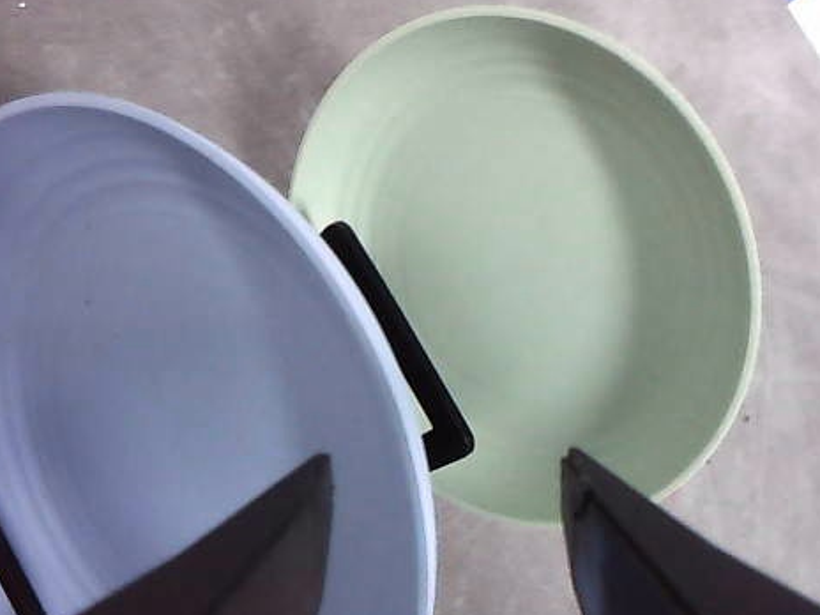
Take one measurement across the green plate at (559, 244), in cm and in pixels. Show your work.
Physical size ≈ 18.6 cm
Opposite edges: (426, 16), (664, 495)
Size in pixels = sqrt((664 - 426)^2 + (495 - 16)^2) = 535 px
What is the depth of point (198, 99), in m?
0.391
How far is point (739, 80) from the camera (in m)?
0.653
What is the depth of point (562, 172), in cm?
30.3
